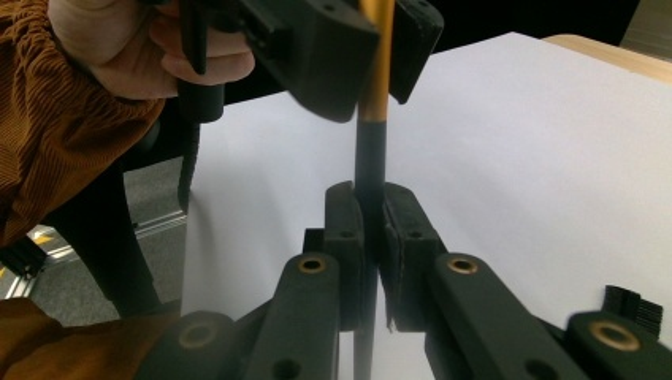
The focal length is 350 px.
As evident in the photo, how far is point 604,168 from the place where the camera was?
27.6cm

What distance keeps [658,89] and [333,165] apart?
34.1 centimetres

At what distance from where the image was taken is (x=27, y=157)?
0.749 ft

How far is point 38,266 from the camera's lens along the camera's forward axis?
48.77 inches

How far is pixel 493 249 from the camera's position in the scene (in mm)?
235

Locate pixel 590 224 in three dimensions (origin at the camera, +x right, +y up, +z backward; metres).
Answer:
(0.178, -0.025, -0.238)

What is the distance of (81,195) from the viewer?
362mm

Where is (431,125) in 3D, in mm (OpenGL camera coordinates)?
(102, 66, -363)

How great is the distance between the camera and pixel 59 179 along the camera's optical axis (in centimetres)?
24.6

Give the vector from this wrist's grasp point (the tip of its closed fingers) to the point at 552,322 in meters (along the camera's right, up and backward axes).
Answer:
(0.113, -0.069, -0.080)

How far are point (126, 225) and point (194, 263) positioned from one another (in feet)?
0.700

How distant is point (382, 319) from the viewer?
0.209 m

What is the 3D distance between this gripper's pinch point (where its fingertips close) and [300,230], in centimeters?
16.9

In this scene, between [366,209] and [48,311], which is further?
[48,311]

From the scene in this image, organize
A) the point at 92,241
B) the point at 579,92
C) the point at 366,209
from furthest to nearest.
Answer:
the point at 92,241 → the point at 579,92 → the point at 366,209

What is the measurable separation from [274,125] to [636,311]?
1.176 ft

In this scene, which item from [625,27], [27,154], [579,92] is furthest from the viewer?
[625,27]

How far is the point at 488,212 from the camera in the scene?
26.0 cm

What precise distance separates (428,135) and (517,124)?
0.287ft

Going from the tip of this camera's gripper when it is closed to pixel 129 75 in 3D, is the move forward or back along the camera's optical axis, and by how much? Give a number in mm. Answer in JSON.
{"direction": "forward", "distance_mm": 88}

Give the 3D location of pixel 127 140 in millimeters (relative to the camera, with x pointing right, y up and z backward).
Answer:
(-154, 36, -254)

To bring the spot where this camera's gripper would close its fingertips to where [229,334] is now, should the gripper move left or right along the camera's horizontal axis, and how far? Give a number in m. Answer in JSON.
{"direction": "left", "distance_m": 0.026}

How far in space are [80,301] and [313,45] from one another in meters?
1.378

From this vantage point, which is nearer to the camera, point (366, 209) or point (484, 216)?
point (366, 209)

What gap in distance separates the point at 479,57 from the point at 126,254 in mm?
537

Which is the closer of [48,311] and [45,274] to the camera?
[48,311]

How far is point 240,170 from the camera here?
0.354 m
